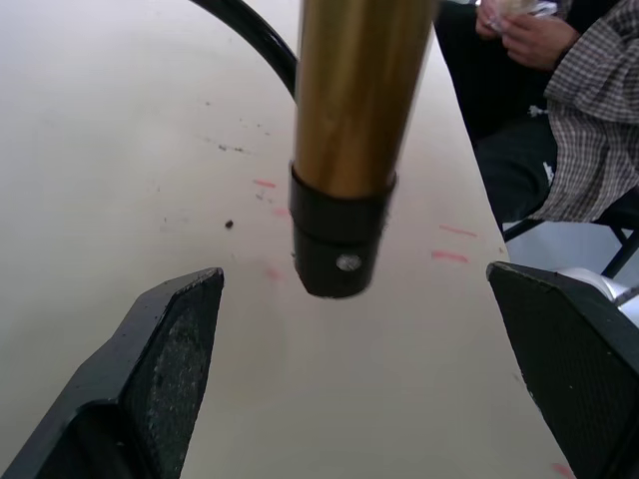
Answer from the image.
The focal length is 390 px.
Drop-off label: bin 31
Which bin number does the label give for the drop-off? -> The label gives bin 31.
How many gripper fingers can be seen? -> Two
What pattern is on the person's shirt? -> A checked pattern
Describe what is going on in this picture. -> A gold-coloured cylinder with a black end hangs in view between two dark gripper fingers, above a pale surface with red and black marks. A black cable runs behind the cylinder. At the upper right, part of a person is visible with something held in their hands.
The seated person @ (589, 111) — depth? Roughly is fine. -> Close to 724 mm.
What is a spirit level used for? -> A spirit level is used to check whether a surface is perfectly horizontal or vertical.
